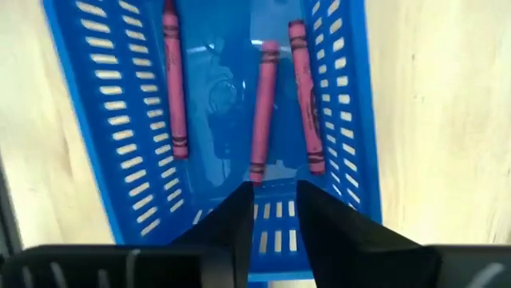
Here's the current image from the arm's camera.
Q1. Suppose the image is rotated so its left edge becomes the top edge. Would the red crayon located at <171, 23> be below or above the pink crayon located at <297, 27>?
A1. above

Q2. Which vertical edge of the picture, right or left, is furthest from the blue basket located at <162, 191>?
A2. right

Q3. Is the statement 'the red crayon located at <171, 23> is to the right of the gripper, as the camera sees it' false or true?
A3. false

